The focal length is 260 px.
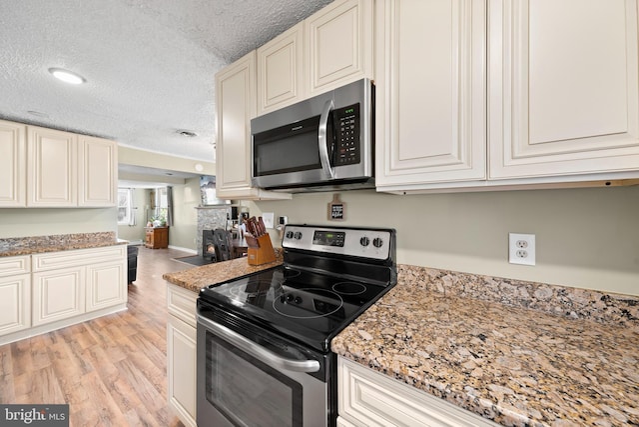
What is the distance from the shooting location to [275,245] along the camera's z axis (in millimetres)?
1861

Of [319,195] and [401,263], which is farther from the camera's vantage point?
[319,195]

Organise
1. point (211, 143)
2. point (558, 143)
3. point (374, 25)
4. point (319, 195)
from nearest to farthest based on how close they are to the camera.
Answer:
point (558, 143) < point (374, 25) < point (319, 195) < point (211, 143)

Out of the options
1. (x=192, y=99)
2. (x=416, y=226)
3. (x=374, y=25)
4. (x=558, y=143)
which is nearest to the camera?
(x=558, y=143)

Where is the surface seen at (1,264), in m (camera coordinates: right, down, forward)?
(-2.98, 0.48, 2.41)

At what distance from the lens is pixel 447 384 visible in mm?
577

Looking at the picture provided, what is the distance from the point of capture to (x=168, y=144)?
12.5 feet

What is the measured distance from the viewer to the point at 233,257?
512 centimetres

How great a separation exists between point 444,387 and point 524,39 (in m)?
0.97

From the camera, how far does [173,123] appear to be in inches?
113

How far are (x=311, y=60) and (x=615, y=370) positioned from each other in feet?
4.78

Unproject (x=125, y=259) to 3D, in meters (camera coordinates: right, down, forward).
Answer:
(-2.50, 0.59, 3.31)

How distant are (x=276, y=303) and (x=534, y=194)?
1090 mm

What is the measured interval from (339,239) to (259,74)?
1033 mm

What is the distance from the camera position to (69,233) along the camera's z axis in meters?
3.24

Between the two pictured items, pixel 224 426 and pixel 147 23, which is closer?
pixel 224 426

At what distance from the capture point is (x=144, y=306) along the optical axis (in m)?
3.40

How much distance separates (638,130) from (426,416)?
859 mm

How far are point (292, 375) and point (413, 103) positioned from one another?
104cm

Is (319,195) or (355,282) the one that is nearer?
(355,282)

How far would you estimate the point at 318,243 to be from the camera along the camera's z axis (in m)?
1.50

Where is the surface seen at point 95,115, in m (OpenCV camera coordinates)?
(-2.26, -0.99, 2.60)

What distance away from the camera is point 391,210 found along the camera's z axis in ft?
4.34
